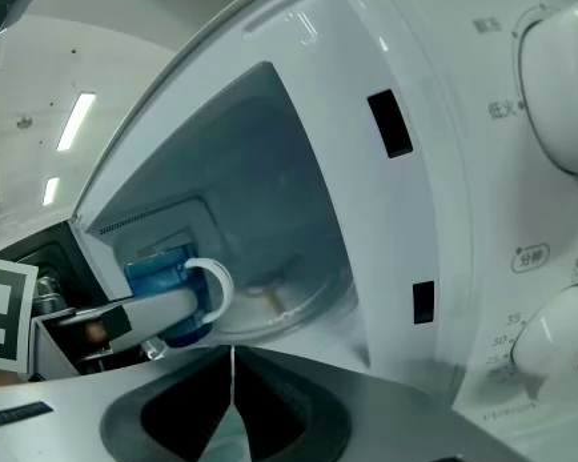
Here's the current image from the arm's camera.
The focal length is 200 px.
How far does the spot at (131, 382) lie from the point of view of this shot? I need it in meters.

Close to 0.046 m.

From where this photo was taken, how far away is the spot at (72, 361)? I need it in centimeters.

It's roughly 6.3 cm from the lens.

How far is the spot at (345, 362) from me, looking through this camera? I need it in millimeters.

124 mm.

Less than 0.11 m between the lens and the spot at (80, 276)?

No.

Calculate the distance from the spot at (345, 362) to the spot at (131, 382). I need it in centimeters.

About 12.8 cm, straight-line.

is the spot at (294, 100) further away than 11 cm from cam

No.

